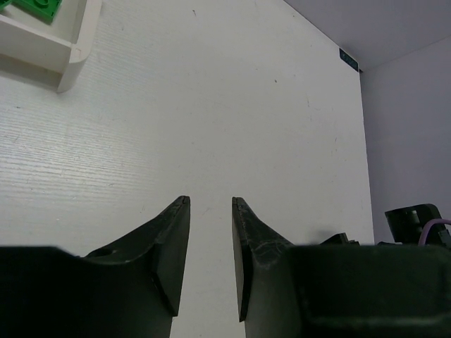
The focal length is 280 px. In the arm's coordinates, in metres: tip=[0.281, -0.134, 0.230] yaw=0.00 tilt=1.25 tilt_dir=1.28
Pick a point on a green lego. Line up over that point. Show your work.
Green lego: at (49, 13)
Going straight down, the gripper lands at: (91, 222)
Error right in the image ≈ -0.076 m
Error up in the image ≈ 0.222 m
Image right, in the arm's axes = (cos(yaw), sin(yaw)) = (cos(0.00), sin(0.00)) = (1.000, 0.000)
Image up, in the arm's axes = (-sin(yaw), cos(yaw)) = (0.000, 1.000)
Move = error right × image right + error up × image up = -0.076 × (1.000, 0.000) + 0.222 × (0.000, 1.000) = (-0.076, 0.222) m
New position = tip + move = (0.281, -0.134) + (-0.076, 0.222) = (0.205, 0.088) m
Length of the move = √((-0.076)² + 0.222²) = 0.235 m
Already lined up (within 0.02 m)? 0.235 ≥ 0.02, so no
